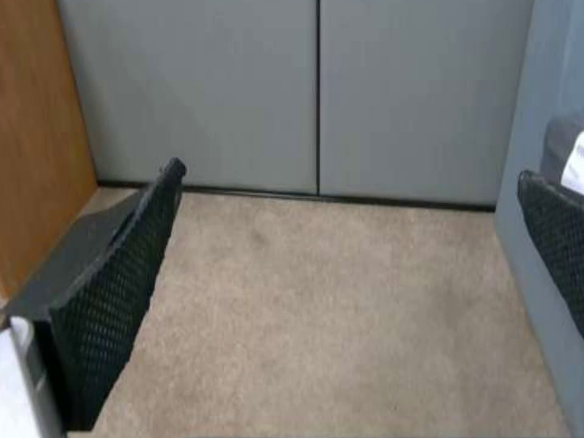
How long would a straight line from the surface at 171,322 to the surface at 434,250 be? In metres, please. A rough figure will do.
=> That's roughly 0.51 metres.
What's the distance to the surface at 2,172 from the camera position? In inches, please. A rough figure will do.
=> Looks like 29 inches.
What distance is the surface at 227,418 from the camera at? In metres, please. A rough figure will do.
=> Depth: 0.57 metres.
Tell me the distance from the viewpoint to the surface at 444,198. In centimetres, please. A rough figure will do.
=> Close to 87 centimetres.
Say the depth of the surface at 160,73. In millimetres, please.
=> 873 millimetres.
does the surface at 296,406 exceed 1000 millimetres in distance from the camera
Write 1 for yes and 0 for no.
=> 0
